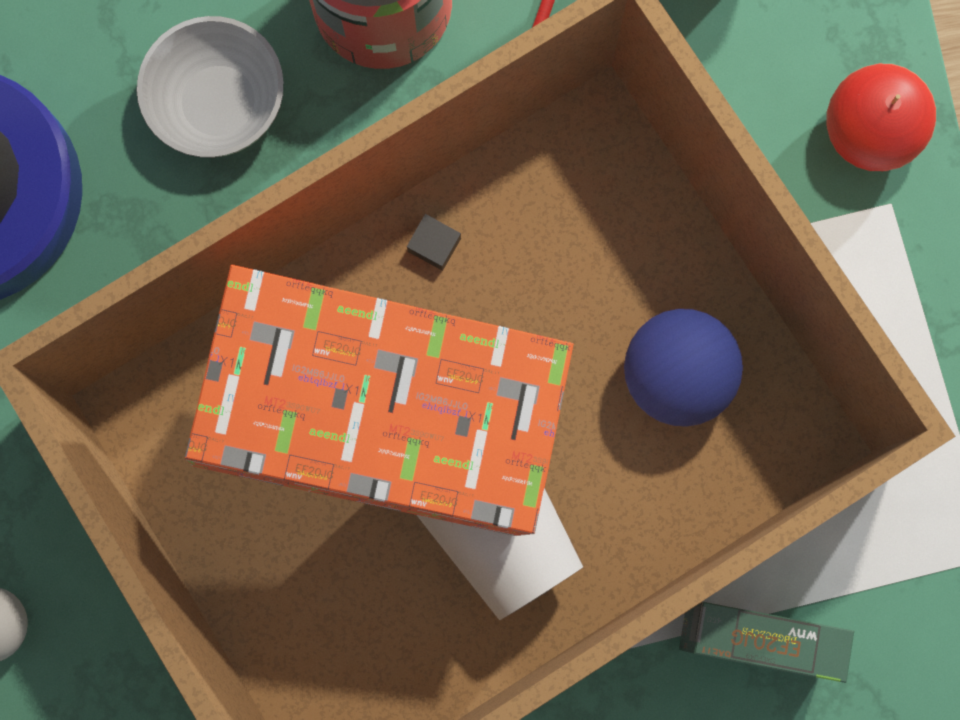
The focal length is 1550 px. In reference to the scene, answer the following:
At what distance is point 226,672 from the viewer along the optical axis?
860 millimetres

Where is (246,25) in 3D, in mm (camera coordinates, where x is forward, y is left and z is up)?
(922, 139, 199)

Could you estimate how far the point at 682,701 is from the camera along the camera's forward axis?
89.1 centimetres

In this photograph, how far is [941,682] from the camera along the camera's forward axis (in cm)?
89.2

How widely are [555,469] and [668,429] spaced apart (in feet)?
0.231

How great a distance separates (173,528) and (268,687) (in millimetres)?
107

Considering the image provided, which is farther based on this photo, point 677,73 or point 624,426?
point 624,426

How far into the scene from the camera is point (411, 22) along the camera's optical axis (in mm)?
884

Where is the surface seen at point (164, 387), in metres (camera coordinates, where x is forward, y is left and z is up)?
(0.917, 0.186, -0.016)

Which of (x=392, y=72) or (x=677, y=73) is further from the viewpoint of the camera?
(x=392, y=72)

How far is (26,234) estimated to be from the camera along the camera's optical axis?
899 mm

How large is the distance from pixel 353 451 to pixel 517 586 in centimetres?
13.2

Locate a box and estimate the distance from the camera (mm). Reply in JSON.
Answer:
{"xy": [379, 403], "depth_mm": 767}

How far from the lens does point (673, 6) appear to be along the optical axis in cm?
95.6

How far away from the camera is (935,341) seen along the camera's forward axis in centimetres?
92.2

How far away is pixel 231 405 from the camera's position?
75.8 centimetres

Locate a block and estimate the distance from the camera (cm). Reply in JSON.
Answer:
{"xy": [434, 242], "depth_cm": 91.5}

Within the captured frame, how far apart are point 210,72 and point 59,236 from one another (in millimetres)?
136
